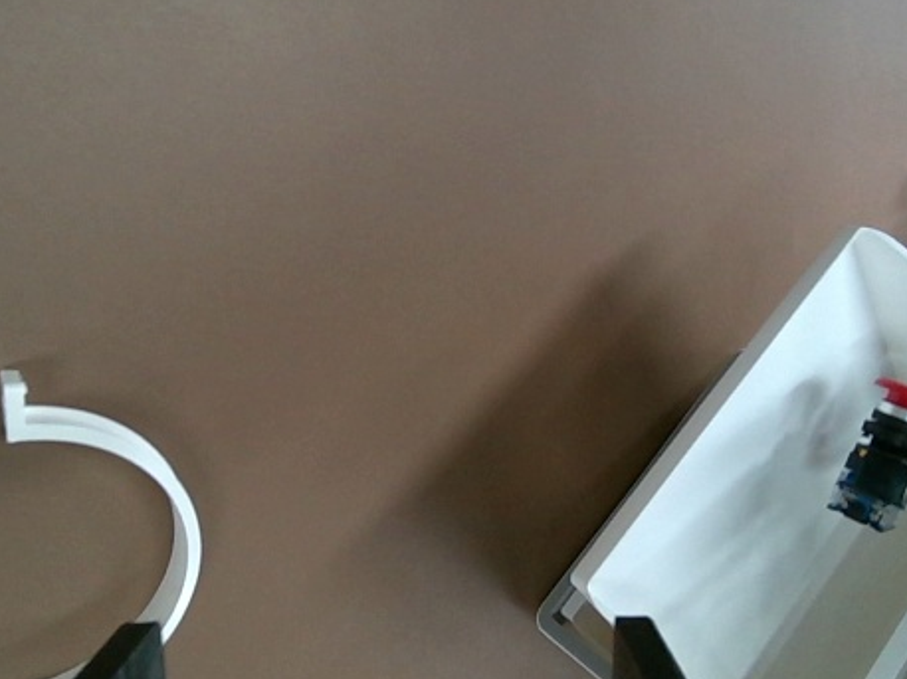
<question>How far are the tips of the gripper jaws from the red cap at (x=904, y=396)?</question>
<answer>about 413 mm</answer>
